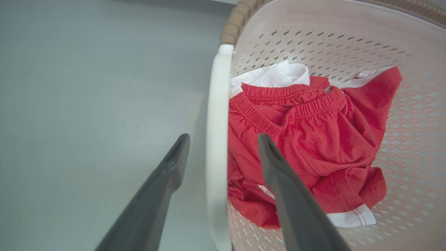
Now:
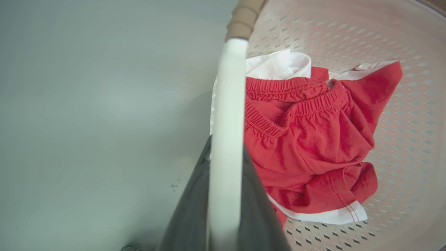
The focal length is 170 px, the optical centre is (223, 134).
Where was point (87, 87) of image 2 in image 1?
[56, 204]
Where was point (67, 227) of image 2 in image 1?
out of view
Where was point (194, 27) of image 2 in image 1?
[203, 110]
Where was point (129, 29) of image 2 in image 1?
[114, 123]
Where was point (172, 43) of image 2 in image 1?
[172, 135]
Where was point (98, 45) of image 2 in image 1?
[72, 147]
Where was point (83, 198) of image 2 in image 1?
out of view
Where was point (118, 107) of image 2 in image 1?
[97, 229]
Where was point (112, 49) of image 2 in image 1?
[91, 151]
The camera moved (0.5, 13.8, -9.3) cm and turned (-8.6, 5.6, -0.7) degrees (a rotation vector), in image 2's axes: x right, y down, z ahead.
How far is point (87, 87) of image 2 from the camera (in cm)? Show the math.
In image 1: (56, 204)
Lens distortion: too large to triangulate
Depth by eye ≈ 28.8 cm
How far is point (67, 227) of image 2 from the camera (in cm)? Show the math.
In image 1: out of view, so can't triangulate
Depth by eye ≈ 31.6 cm
